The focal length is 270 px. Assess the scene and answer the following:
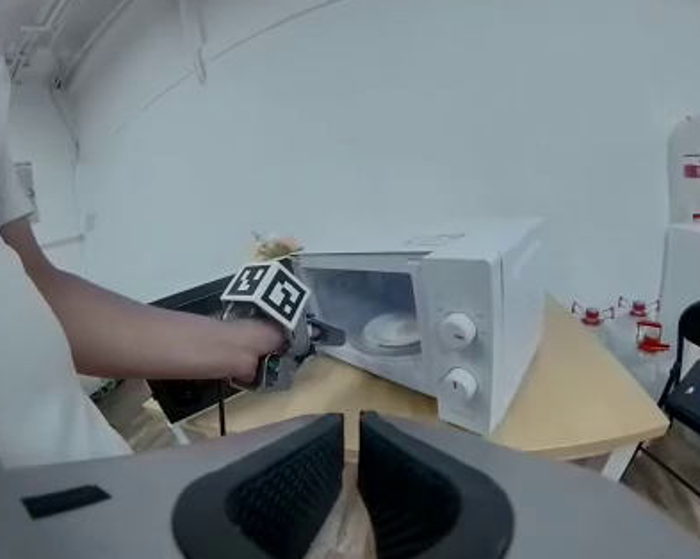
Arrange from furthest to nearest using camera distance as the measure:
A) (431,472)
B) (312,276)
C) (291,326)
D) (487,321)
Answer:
(312,276), (291,326), (487,321), (431,472)

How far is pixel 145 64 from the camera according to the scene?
4.382 feet

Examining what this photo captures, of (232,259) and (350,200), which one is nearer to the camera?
(350,200)

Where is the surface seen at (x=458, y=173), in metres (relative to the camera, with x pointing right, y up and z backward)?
(0.443, 0.434, -1.013)

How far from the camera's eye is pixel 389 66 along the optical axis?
979 mm

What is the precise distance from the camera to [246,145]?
4.131ft

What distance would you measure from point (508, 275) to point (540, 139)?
1.02 m

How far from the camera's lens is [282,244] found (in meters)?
0.73

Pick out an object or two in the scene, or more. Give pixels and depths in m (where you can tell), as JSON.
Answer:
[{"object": "water dispenser", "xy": [699, 235]}, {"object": "microwave", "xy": [467, 303], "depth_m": 0.274}]

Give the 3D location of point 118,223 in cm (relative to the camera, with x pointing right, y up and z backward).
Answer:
(-180.4, 43.5, -170.2)

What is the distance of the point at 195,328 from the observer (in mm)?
273

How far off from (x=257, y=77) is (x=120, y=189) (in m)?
1.40

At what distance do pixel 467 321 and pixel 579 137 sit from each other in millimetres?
1168

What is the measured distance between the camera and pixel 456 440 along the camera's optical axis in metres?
0.08

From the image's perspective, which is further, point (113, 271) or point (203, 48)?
point (113, 271)

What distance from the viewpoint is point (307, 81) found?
1.09 metres

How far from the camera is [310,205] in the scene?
4.047 ft

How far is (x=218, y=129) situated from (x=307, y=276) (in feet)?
4.16
